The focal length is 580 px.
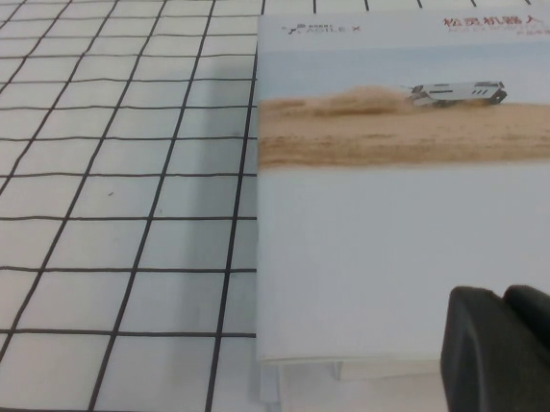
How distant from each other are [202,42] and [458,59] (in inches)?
9.24

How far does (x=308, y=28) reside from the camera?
1.317 feet

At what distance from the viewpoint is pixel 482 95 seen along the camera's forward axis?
32.5 cm

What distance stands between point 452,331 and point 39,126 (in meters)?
0.377

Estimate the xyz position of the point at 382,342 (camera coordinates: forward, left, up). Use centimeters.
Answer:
(20.6, -3.8, -4.8)

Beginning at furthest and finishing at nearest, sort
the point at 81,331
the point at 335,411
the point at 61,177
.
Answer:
the point at 61,177 → the point at 81,331 → the point at 335,411

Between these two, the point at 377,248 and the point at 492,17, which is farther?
the point at 492,17

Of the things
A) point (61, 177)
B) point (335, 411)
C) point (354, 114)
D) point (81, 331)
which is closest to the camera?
point (335, 411)

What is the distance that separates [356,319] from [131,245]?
153mm

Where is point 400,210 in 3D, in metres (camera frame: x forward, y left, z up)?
(0.256, -0.055, -0.002)

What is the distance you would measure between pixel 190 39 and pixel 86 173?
195 millimetres

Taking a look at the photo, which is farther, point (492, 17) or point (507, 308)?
point (492, 17)

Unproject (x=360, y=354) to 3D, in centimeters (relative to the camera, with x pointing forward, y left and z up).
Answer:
(20.3, -3.0, -5.2)

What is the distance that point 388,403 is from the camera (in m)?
0.237

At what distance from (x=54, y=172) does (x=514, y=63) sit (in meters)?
0.292

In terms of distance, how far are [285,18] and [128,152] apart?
0.477 ft

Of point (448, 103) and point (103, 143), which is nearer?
point (448, 103)

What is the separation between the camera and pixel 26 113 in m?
0.433

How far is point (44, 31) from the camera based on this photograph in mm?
545

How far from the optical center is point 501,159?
0.279 m

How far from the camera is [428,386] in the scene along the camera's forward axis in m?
0.243

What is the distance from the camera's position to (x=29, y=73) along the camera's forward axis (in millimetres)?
482

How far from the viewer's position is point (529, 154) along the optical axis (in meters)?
0.282
